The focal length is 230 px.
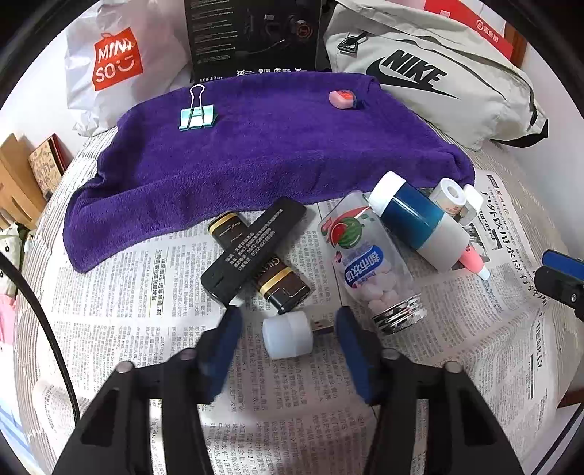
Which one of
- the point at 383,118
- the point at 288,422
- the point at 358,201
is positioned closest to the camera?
the point at 288,422

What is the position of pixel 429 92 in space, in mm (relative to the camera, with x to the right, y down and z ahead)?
(202, -231, 211)

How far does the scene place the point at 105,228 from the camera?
0.406 ft

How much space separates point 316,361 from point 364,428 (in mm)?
49

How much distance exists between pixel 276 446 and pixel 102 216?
0.599ft

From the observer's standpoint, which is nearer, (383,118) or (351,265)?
(351,265)

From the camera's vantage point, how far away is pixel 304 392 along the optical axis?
0.331ft

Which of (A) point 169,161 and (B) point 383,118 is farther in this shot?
(B) point 383,118

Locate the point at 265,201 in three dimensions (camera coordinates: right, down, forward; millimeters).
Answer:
(-16, -36, 153)

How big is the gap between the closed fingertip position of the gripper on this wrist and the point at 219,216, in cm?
7.7

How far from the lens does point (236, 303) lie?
12.7 cm

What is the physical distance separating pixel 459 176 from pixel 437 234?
109mm

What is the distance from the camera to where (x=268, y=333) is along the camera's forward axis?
0.341ft

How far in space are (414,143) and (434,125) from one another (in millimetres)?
143

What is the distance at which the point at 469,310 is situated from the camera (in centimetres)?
12.2

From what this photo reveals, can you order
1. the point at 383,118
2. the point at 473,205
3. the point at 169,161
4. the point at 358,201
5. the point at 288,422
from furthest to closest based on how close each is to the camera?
the point at 383,118 → the point at 169,161 → the point at 473,205 → the point at 358,201 → the point at 288,422

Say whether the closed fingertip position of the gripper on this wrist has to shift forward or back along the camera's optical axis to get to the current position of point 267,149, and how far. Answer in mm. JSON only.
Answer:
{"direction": "forward", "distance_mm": 57}

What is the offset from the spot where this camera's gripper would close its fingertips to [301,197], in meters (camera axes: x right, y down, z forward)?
(0.009, -0.075, 0.025)

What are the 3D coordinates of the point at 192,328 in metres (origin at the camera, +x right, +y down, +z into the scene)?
(-0.057, 0.044, 0.117)

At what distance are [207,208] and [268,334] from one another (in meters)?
0.093

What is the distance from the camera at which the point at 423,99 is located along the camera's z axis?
0.226 metres

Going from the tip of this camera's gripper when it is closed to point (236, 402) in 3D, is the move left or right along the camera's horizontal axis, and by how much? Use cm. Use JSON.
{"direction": "left", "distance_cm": 2.7}

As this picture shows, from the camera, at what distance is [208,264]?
5.46 inches

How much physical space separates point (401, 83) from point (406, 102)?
0.105 ft

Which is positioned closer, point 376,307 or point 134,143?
point 376,307

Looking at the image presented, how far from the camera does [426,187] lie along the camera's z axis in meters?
0.177

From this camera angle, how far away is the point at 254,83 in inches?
9.04
